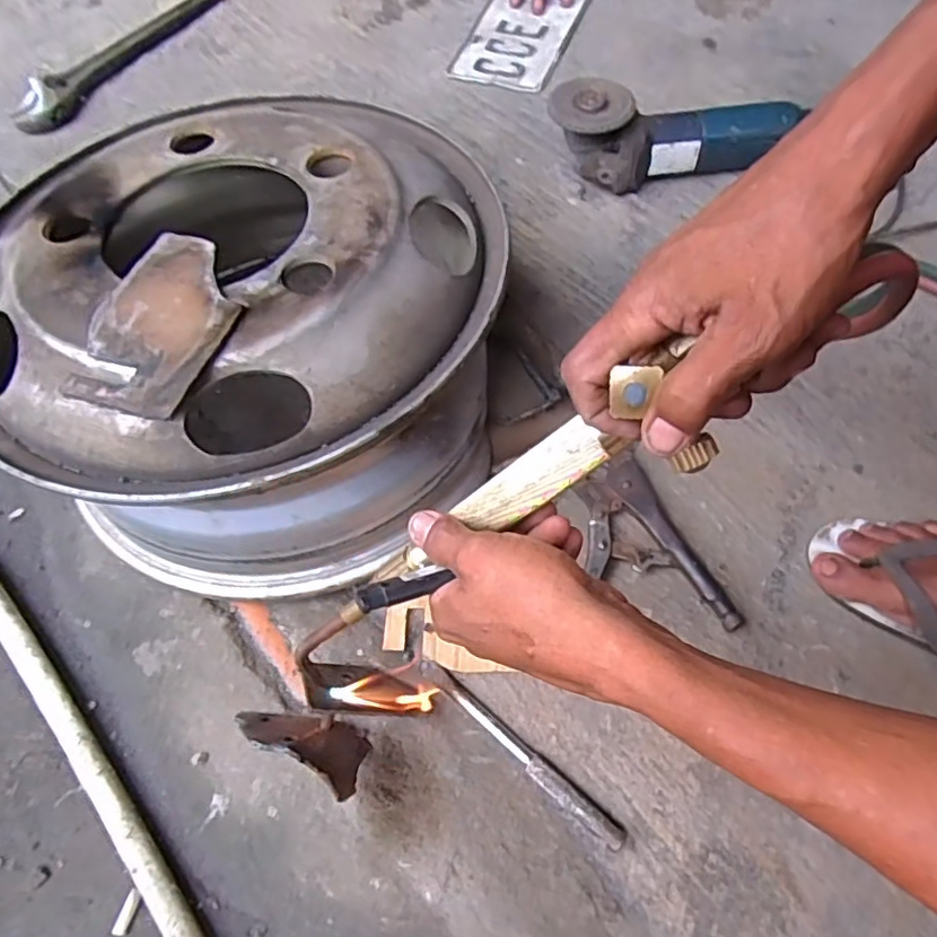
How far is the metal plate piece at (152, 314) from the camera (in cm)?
43.3
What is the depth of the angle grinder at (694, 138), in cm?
75.4
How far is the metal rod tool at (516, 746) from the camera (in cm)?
51.3
